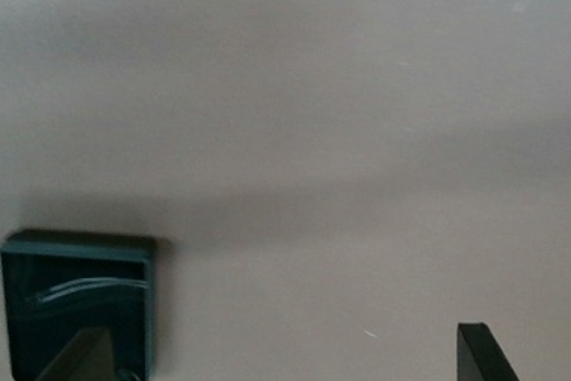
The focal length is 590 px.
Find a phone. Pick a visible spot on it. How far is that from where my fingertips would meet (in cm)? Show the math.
Where the fingertips would meet: pixel (285, 336), depth: about 16.4 cm
Phone: pixel (79, 303), depth: about 28.6 cm
Ahead = object depth - fingertip depth = 28.6 - 16.4 = 12.2 cm
Right of the fingertips: about -11.0 cm
Down from the fingertips: about 2.9 cm
Total distance = sqrt(ahead^2 + right^2 + down^2) = sqrt(12.2^2 + (-11.0)^2 + 2.9^2) = 16.7 cm
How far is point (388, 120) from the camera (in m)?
0.277
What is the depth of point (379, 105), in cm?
27.5
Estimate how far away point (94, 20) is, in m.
0.263
